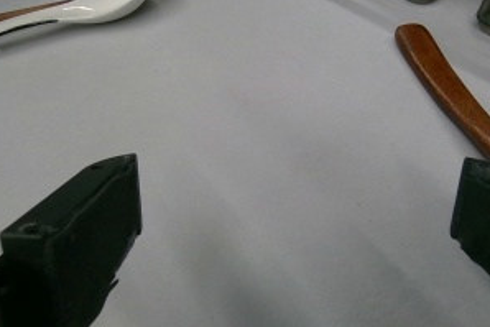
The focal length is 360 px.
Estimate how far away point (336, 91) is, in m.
0.169
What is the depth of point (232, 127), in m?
0.162
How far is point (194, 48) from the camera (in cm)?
20.0
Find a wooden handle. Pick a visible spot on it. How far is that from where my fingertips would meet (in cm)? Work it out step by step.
Where the fingertips would meet: pixel (287, 163), depth ≈ 11.2 cm
Wooden handle: pixel (443, 82), depth ≈ 15.8 cm
Ahead = object depth - fingertip depth = 15.8 - 11.2 = 4.6 cm
Right of the fingertips ≈ 7.3 cm
Down from the fingertips ≈ -3.3 cm
Straight-line distance = sqrt(ahead^2 + right^2 + down^2) = sqrt(4.6^2 + 7.3^2 + (-3.3)^2) = 9.2 cm
